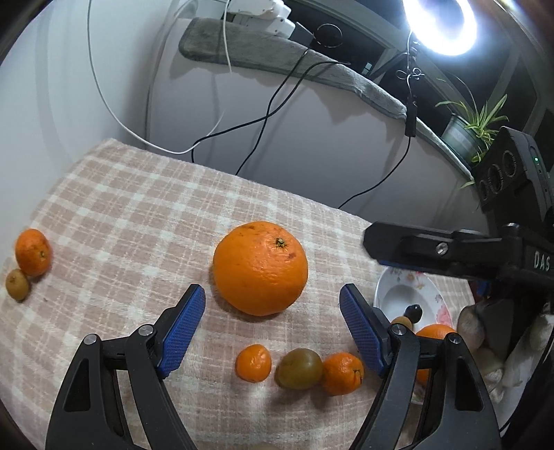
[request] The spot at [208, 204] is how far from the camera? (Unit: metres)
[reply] 0.221 m
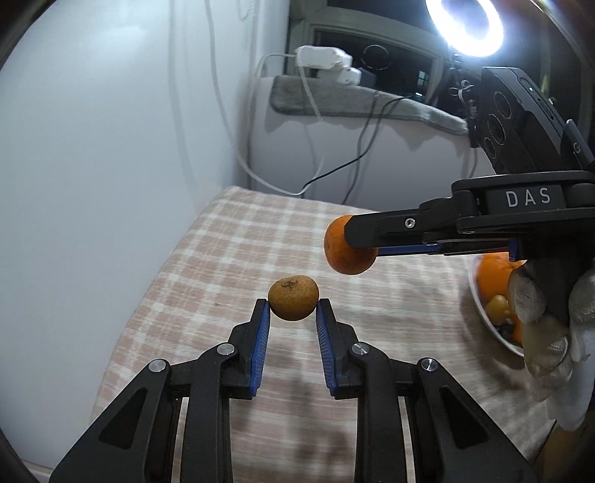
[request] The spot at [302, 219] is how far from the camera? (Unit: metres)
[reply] 0.327 m
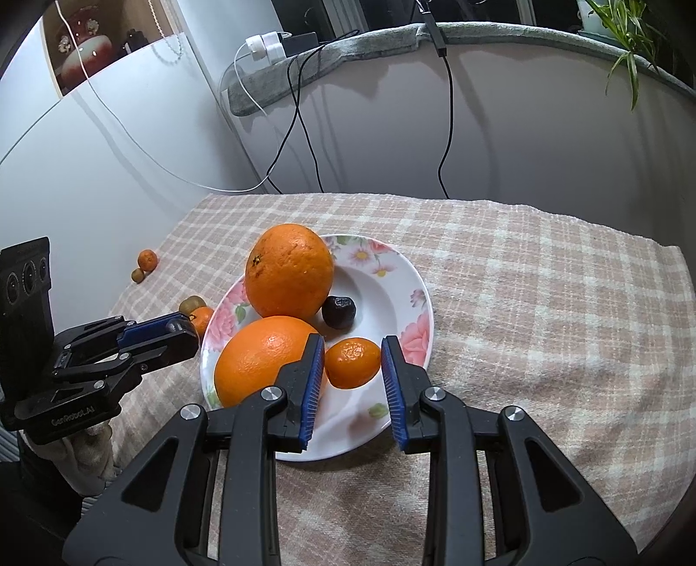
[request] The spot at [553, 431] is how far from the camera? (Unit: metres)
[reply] 0.108 m
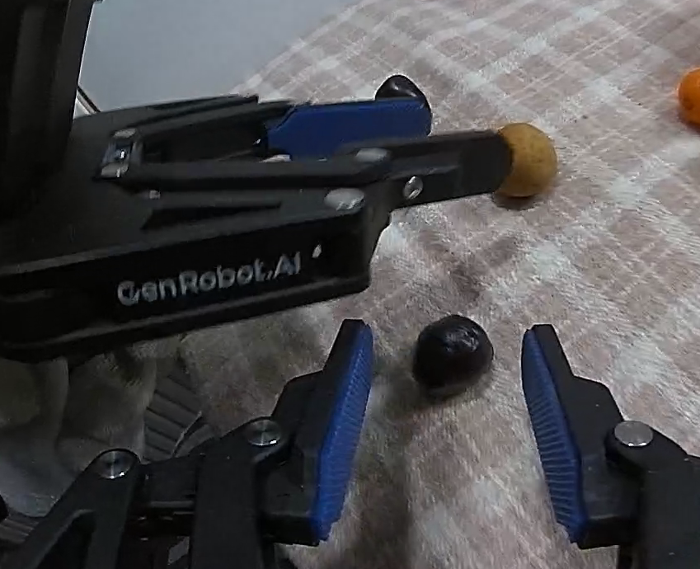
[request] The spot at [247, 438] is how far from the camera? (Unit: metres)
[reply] 0.084 m
